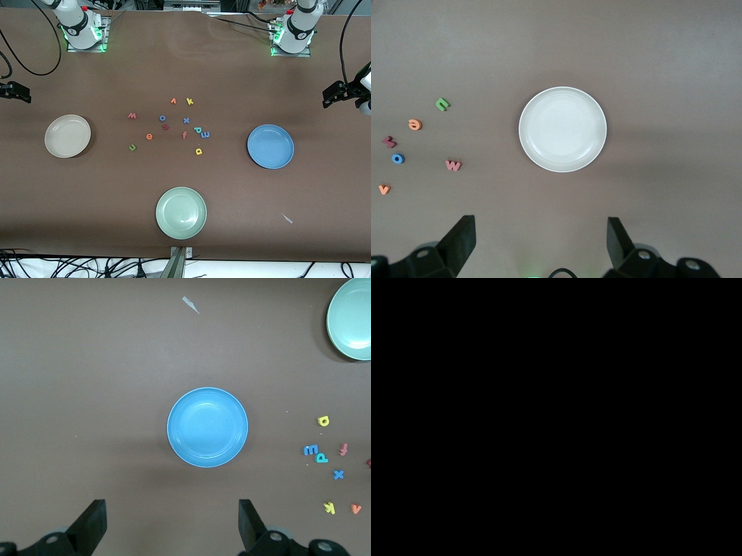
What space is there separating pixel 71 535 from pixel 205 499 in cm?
51.6

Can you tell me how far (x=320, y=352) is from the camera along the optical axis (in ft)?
1.826

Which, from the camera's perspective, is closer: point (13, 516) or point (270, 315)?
point (270, 315)

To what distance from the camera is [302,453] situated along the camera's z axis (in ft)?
1.929

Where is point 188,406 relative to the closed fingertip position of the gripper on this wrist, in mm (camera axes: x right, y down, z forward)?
(14, -95, 390)

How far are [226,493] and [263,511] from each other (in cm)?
11.5

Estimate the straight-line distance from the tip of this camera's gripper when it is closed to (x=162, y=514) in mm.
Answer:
474

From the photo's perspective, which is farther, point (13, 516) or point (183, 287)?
point (13, 516)

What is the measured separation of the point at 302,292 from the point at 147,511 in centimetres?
67.4

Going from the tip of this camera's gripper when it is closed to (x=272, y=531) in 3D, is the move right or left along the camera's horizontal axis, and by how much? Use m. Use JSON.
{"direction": "right", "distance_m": 0.052}

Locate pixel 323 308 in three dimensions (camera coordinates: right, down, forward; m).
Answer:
(0.332, -0.272, 0.543)

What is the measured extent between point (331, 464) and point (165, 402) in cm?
46.9

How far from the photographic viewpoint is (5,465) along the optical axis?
565 mm

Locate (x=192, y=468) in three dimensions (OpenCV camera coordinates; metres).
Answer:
(0.014, 0.126, 0.583)

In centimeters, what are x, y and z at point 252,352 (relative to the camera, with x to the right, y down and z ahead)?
(15.9, -16.7, 55.1)

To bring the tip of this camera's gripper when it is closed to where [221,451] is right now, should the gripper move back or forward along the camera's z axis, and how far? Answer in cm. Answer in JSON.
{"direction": "forward", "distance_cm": 40.5}

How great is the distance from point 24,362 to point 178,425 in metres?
0.401

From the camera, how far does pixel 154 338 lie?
539 millimetres

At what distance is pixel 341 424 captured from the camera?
1.909ft

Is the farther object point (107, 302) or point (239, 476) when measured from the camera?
point (239, 476)

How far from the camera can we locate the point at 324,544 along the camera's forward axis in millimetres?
96

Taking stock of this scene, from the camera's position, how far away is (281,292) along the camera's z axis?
0.535 metres

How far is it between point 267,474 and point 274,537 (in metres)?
0.526

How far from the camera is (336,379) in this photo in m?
0.566

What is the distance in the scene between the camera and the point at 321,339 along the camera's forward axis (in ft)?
1.814
